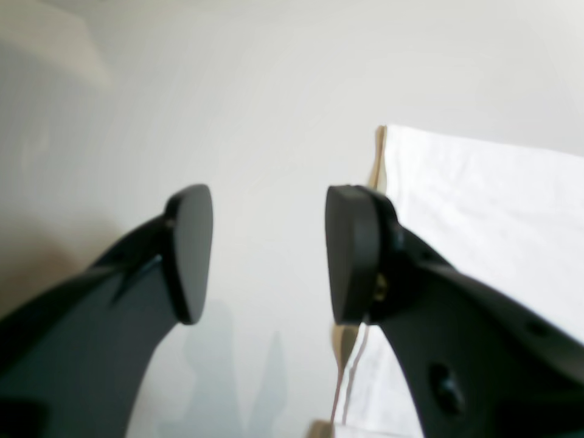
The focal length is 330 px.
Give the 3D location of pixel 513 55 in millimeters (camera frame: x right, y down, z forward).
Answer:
(200, -148, 307)

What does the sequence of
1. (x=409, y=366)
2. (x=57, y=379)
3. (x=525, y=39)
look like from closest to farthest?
(x=57, y=379) < (x=409, y=366) < (x=525, y=39)

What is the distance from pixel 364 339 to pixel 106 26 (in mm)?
365

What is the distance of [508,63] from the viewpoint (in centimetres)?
30.4

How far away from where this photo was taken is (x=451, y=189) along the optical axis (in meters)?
0.26

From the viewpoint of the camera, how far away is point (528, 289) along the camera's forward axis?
236mm

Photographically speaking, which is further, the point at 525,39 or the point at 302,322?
the point at 525,39

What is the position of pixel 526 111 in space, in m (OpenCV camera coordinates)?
(0.197, -0.090, 0.287)

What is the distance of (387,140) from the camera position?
275 millimetres

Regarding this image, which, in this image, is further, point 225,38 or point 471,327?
point 225,38

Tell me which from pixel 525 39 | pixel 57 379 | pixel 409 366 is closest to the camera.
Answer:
pixel 57 379

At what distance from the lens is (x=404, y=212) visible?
255 millimetres

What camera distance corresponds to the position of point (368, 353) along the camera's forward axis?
0.22m

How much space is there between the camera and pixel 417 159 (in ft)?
0.89

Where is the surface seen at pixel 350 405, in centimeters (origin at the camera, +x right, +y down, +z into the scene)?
(3.7, 11.9, 21.0)

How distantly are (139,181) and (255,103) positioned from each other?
11.7 cm

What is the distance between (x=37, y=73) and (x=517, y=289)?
0.44 metres

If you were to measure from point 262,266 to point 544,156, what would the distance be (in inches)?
9.46

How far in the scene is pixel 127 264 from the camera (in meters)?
0.07

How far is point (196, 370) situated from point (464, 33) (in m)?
0.37

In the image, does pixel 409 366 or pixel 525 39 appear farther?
pixel 525 39

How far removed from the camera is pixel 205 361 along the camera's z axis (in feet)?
0.72

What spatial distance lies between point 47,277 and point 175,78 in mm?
195
